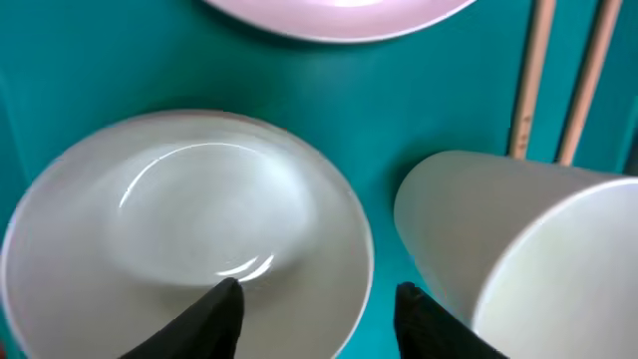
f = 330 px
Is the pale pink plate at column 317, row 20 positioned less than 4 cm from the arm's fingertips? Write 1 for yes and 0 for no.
0
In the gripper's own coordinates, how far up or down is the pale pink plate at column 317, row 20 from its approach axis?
7.3 cm up
